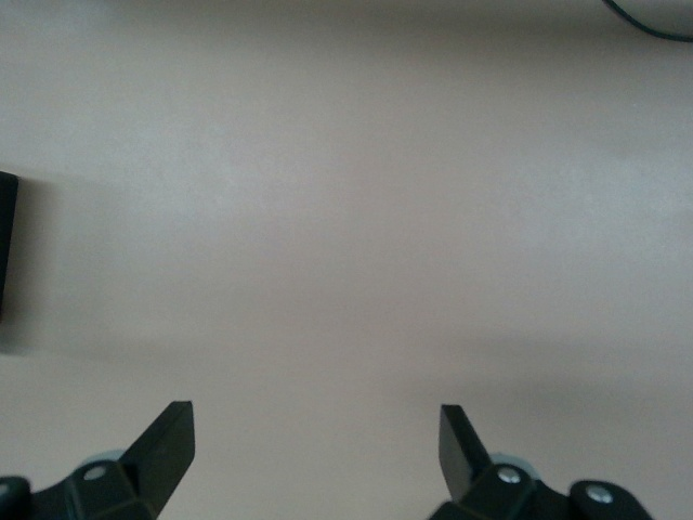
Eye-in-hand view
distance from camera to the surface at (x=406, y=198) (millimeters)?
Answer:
Roughly 565 mm from the viewpoint.
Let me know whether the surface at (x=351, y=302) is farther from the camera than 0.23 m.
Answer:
yes
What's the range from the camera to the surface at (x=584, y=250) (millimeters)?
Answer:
It's 563 mm away.
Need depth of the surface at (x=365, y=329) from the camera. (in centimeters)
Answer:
Approximately 57.8 cm.
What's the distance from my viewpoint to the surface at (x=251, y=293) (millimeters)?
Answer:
Looks like 579 mm.
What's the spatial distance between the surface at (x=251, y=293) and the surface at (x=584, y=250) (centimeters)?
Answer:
I get 45.6 cm.
